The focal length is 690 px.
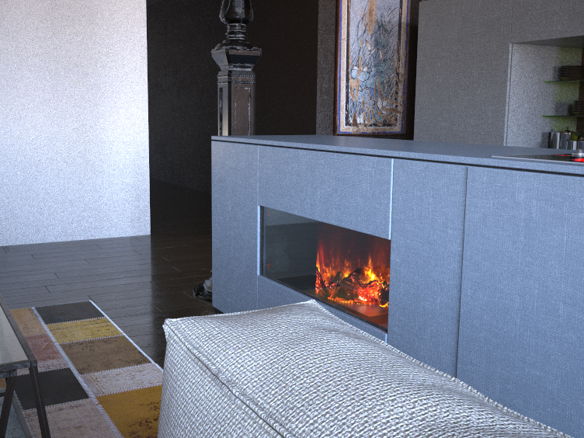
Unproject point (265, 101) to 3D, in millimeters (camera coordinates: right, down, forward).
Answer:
(-264, -1157, 6772)

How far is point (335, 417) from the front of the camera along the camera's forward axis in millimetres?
695

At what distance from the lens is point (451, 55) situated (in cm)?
508

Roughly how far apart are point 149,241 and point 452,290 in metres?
3.55

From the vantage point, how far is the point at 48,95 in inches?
191

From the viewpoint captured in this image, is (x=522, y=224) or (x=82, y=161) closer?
(x=522, y=224)

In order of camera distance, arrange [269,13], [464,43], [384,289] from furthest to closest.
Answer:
1. [269,13]
2. [464,43]
3. [384,289]

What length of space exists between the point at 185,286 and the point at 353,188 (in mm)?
1792

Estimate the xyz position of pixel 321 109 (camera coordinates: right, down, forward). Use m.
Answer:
(0.26, -0.95, 5.99)

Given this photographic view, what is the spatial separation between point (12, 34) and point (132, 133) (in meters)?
1.07

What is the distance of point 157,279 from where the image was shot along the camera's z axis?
3918 mm

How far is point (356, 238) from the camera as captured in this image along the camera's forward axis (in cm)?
229

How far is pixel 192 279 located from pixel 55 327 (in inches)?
41.5

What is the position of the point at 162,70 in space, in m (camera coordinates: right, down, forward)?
(-1.75, -2.01, 9.27)

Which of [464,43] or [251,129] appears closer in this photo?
[251,129]

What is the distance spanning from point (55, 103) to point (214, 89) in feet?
10.2

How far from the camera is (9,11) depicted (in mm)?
4645

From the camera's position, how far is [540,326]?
1624 mm

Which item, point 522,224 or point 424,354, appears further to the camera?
point 424,354

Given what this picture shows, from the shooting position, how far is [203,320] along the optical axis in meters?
0.99

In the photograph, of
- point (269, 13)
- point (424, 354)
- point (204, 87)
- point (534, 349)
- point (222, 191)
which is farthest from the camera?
point (204, 87)

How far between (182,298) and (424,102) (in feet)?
9.05

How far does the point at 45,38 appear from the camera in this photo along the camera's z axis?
4.78 m
